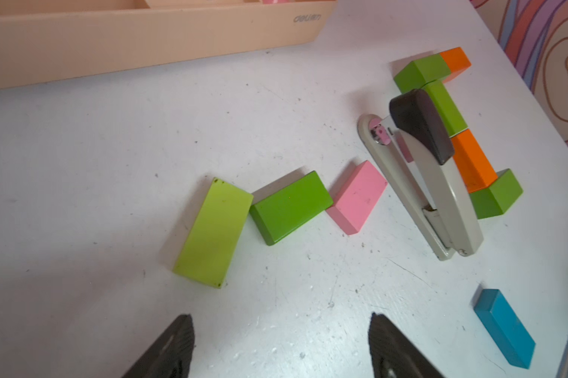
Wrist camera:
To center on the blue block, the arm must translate right.
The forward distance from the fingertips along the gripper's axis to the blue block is eight centimetres.
